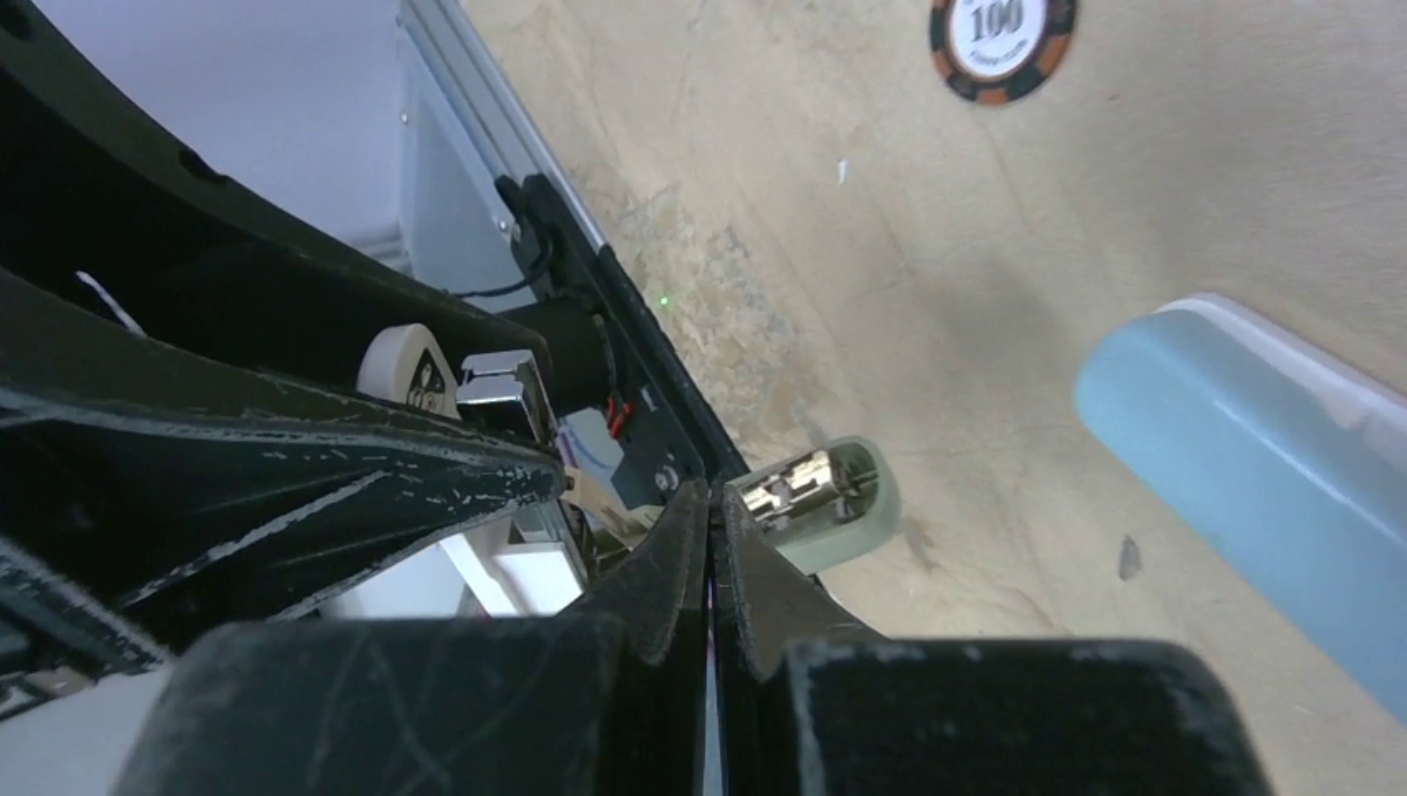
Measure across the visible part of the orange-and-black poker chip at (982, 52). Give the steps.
Actual span ≈ 3.6 cm
Opposite edges: (933, 52), (1066, 52)
Span in pixels = 1066 − 933 = 133 px
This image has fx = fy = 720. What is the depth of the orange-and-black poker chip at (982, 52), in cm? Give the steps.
Distance from the camera = focal length × actual span / span in pixels = 720 × 3.6 / 133 = 19.5 cm
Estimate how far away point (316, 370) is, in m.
0.160
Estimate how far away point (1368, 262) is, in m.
0.141
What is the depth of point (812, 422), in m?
0.293
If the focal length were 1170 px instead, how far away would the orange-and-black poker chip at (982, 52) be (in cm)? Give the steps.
Distance from the camera = focal length × actual span / span in pixels = 1170 × 3.6 / 133 = 31.7 cm
